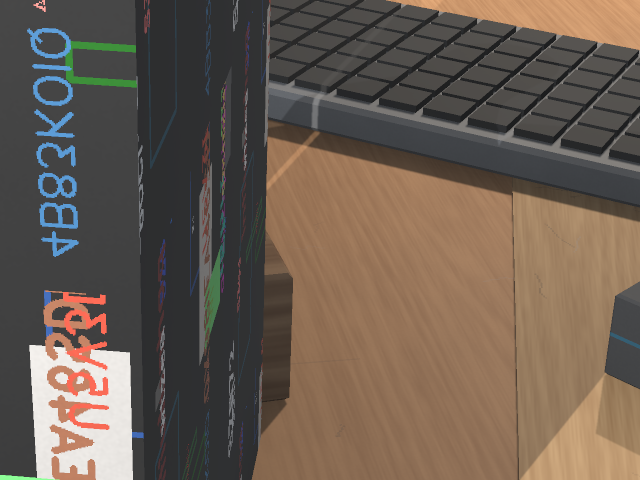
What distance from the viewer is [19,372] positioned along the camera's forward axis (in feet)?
0.762

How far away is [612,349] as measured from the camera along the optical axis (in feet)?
1.516

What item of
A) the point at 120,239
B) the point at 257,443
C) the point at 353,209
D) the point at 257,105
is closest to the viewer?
the point at 120,239

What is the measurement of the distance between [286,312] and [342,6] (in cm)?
30.4

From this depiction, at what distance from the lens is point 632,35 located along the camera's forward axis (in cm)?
74.5

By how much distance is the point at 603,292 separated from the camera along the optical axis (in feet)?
1.684

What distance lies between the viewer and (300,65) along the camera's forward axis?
642 mm

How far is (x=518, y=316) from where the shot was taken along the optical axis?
49.7 centimetres

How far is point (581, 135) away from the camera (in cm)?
58.7

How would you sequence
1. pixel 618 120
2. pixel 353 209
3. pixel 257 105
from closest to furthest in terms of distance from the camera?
pixel 257 105, pixel 353 209, pixel 618 120

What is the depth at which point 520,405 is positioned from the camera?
451mm

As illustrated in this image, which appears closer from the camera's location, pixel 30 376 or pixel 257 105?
pixel 30 376

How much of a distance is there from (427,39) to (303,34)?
0.178ft

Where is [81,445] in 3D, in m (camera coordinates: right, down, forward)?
(-0.037, 0.032, 0.237)

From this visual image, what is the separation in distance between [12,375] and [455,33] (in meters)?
0.477

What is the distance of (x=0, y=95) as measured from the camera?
212 mm

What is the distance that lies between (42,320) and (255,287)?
162 millimetres

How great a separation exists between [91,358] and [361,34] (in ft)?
1.547

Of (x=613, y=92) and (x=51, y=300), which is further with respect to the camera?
(x=613, y=92)

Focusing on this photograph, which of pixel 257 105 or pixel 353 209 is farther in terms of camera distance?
pixel 353 209

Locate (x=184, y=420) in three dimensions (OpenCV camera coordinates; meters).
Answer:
(-0.024, 0.033, 0.278)

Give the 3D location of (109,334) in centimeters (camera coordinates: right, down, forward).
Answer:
(-3.1, 1.4, 22.8)

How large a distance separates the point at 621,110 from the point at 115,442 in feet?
1.350
